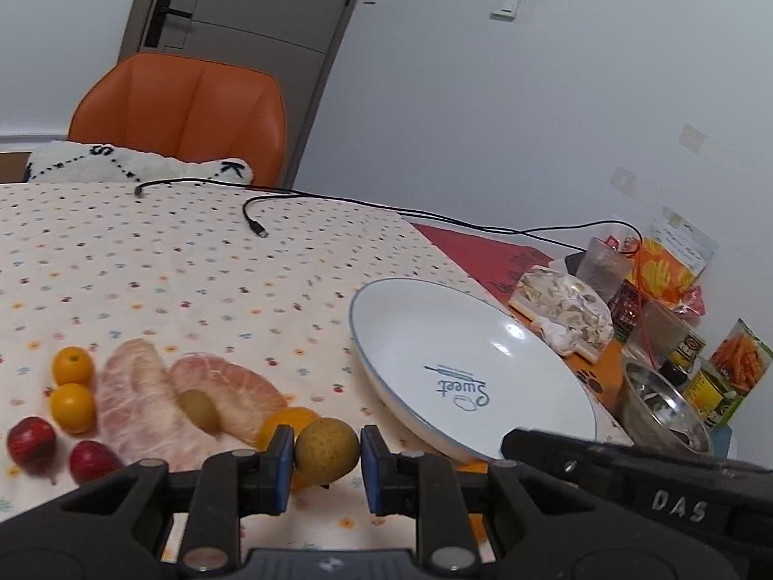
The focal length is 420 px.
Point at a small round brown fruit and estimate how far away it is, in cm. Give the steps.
Pixel: (326, 443)
Opposite edges: (312, 423), (339, 477)
Size in the image = √((339 - 312)² + (477 - 423)²) = 60 px
Physical size ≈ 2.2 cm
Distance from the camera = focal length · physical size / size in the image = 420 · 2.2 / 60 = 15.4 cm
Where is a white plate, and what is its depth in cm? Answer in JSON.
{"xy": [452, 364], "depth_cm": 33.4}
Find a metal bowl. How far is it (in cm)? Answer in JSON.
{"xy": [647, 410], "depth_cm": 30.2}
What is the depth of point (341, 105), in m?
1.551
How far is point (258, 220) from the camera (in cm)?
46.6
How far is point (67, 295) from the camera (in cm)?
25.6
